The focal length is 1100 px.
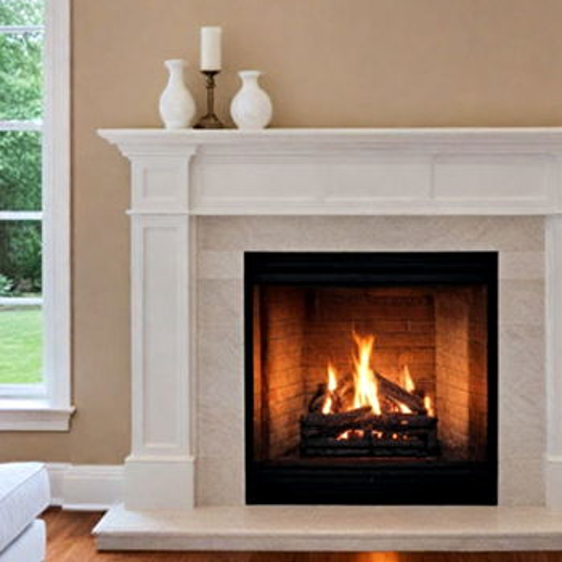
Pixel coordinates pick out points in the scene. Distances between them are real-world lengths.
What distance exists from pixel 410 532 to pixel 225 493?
776mm

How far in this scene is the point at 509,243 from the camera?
4232 millimetres

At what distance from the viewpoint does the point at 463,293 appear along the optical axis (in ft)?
14.3

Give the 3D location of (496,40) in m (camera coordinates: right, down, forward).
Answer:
(0.86, -0.95, 4.25)

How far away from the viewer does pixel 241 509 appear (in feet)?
14.2

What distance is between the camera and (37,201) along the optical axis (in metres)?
4.80

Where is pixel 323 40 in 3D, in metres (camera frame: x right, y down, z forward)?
(0.17, -0.96, 4.33)

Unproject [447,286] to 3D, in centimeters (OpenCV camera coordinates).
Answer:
(66, 2, 435)

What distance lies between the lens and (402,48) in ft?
14.1

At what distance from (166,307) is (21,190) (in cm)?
96

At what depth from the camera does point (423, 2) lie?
14.0 ft

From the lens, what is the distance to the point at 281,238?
4.32m

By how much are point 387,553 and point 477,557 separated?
32 cm

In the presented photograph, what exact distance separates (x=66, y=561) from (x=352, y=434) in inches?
46.3

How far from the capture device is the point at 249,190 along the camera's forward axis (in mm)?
4249

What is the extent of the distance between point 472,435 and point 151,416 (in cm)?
127

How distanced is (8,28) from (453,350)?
2323 mm

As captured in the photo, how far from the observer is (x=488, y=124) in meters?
4.27
